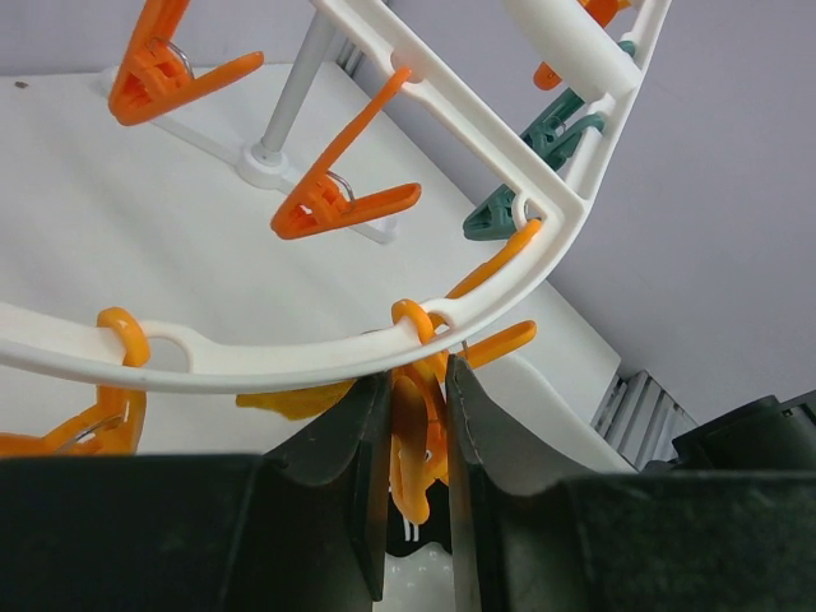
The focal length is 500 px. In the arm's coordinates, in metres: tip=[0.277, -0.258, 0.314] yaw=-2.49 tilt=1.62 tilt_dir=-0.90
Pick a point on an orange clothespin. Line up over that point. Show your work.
Orange clothespin: pixel (415, 439)
Where the gripper would land: (417, 370)
Offset right in the picture ≈ 0.001 m
Offset up in the picture ≈ -0.021 m
Picture right, in the arm's axes = (cos(yaw), sin(yaw)) = (cos(-2.49), sin(-2.49)) = (-0.795, -0.606)
Picture up, in the arm's axes = (-sin(yaw), cos(yaw)) = (0.606, -0.795)
Move = offset right * picture right + offset up * picture up = 0.001 * (-0.795, -0.606) + (-0.021) * (0.606, -0.795) = (-0.014, 0.016) m
New position = tip + move = (0.277, -0.258) + (-0.014, 0.016) = (0.263, -0.242) m
Length of the move = sqrt((-0.014)^2 + 0.016^2) = 0.021 m
Lined up before moving (within 0.02 m)? 0.021 >= 0.02, so no
